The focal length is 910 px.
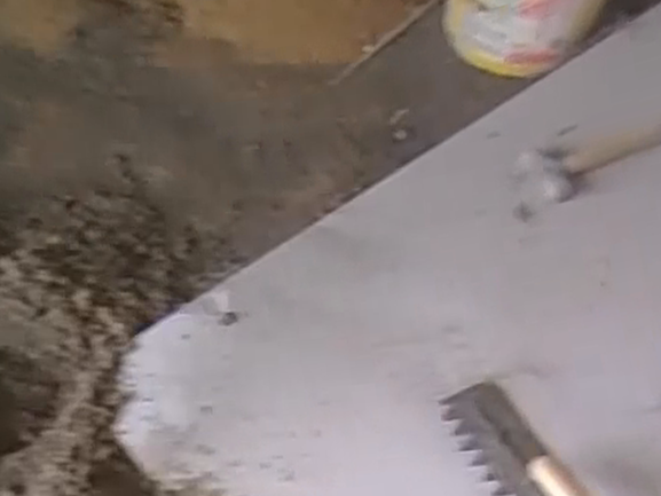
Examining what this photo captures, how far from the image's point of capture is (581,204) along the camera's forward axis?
1531 millimetres

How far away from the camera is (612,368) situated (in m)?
1.360

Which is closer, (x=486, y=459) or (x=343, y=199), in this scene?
(x=486, y=459)

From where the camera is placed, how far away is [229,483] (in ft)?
3.951

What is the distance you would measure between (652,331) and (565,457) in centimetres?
26.0

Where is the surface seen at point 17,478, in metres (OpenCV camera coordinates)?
(-0.411, 0.304, 1.163)

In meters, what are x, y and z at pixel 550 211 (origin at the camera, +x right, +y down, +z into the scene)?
(0.349, -0.060, 1.517)

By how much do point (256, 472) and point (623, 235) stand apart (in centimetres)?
71.5

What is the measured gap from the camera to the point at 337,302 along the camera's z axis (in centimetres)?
139.3

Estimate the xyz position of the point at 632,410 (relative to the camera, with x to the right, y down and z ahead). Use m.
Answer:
(0.412, 0.223, 1.325)

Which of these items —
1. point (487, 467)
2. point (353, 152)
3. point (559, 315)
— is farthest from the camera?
point (353, 152)

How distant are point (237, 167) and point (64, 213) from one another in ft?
1.117

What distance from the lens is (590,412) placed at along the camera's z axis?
1.316 m

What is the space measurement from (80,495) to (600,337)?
2.542ft

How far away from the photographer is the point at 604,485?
1251mm

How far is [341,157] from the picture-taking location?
1.698m

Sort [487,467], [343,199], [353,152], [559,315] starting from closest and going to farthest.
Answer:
[487,467], [559,315], [343,199], [353,152]

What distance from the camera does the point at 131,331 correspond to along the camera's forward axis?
1348 mm

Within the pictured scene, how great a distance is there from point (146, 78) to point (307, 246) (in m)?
0.527

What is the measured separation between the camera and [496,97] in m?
1.799

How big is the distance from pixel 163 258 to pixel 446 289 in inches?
17.95
